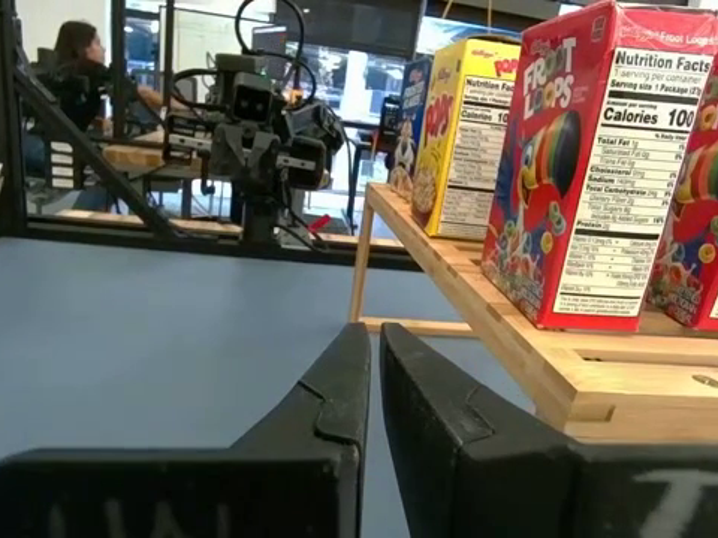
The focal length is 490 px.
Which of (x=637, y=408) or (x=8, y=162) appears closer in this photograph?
(x=637, y=408)

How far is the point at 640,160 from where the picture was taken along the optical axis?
0.568 ft

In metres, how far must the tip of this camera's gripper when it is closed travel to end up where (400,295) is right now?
0.586

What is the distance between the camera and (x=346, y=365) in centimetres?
8.3

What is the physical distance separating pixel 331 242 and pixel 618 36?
66.5cm

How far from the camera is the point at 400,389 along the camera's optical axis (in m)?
0.085

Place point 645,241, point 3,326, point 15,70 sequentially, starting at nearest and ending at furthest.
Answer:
1. point 645,241
2. point 3,326
3. point 15,70

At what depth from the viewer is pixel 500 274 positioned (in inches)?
9.12

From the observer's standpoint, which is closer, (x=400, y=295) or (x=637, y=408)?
(x=637, y=408)

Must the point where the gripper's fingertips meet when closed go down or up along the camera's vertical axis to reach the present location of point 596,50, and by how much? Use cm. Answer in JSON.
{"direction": "up", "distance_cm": 9.3}

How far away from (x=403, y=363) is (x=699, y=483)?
51 mm

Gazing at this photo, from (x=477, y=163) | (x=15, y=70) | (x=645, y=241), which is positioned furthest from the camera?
(x=15, y=70)

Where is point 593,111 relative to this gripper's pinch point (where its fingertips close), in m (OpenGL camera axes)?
(0.075, 0.072, -0.059)

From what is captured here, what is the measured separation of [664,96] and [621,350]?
89mm

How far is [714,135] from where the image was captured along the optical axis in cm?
21.3

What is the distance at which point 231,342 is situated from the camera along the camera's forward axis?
19.34 inches

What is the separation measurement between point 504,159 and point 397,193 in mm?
220

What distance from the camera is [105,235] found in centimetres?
72.7

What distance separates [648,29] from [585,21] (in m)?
0.022

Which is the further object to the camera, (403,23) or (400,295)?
(403,23)

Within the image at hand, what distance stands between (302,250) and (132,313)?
0.317 m

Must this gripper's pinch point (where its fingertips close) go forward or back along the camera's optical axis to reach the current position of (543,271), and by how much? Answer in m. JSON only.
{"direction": "forward", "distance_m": 0.084}

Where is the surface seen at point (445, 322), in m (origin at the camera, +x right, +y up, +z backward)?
(0.107, -0.067, -0.619)

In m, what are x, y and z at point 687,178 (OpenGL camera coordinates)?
(0.148, 0.041, -0.227)

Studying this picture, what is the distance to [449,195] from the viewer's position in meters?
0.311

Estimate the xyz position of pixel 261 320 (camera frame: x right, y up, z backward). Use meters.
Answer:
(-0.111, -0.058, -0.548)

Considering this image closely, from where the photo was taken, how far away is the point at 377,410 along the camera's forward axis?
16.66 inches
